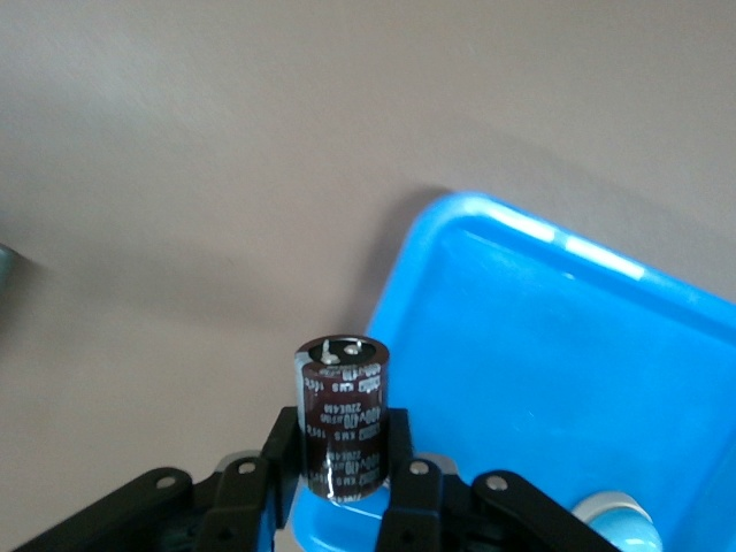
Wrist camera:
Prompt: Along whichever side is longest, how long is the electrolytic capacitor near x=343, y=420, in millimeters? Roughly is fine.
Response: 54 mm

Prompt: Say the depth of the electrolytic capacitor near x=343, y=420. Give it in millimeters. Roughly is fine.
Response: 136 mm

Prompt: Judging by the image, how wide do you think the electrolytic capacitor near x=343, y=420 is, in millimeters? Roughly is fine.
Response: 28 mm

